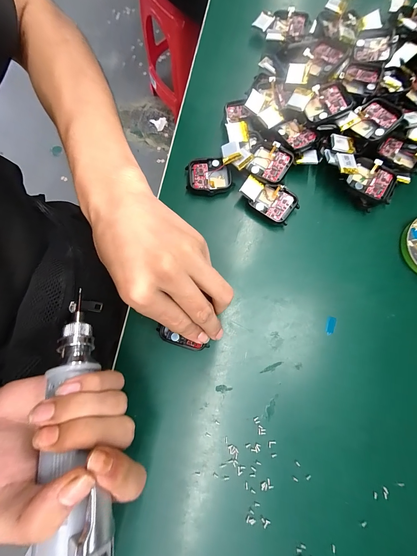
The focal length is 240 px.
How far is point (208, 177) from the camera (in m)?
0.238
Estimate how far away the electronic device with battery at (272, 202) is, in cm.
23.5
